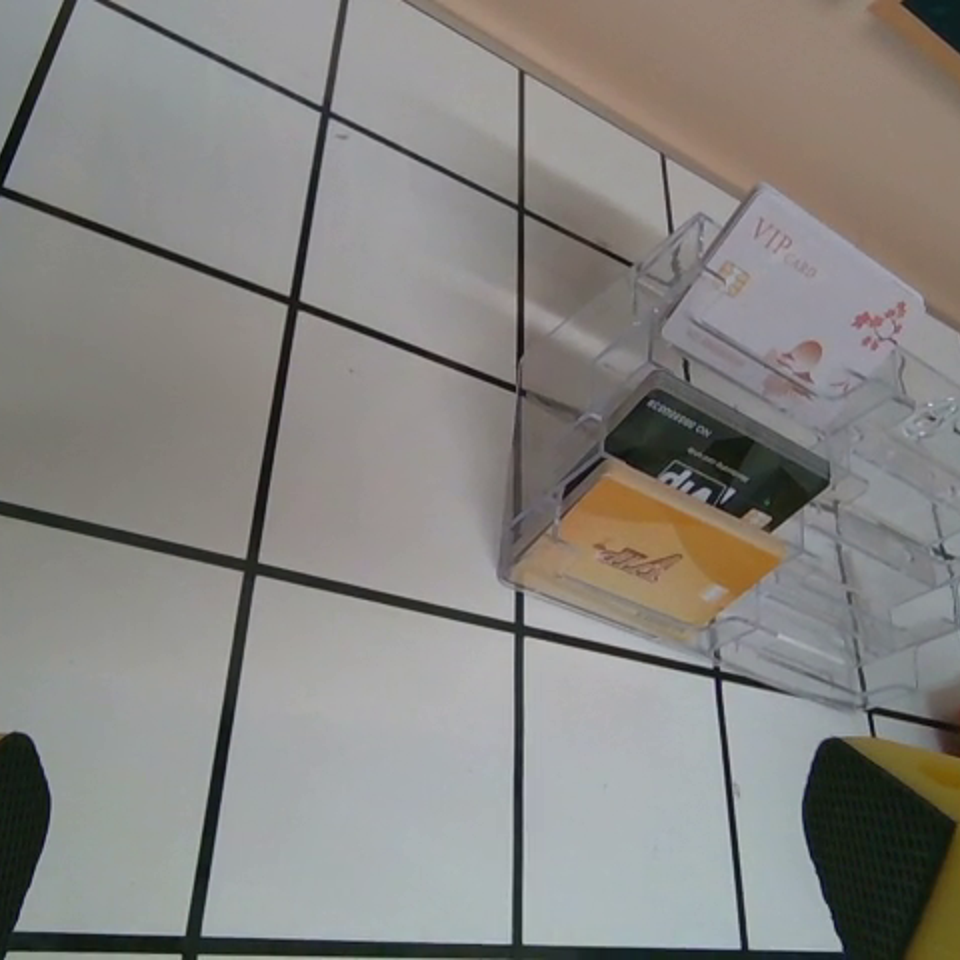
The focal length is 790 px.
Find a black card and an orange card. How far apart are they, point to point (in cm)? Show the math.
Black card: pixel (709, 451), depth ≈ 26.6 cm
Orange card: pixel (659, 561), depth ≈ 28.1 cm
Gap across the image ≈ 4.0 cm
Depth gap = 28.1 − 26.6 = 1.5 cm
Straight-line distance = √(gap across the image² + depth gap²) = √(4.0² + 1.5²) = 4.3 cm
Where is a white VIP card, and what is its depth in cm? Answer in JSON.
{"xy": [789, 291], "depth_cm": 26.7}
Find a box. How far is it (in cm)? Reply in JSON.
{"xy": [739, 501], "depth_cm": 28.2}
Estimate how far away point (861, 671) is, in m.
0.369
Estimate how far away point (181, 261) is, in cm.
26.6
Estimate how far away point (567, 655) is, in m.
0.287
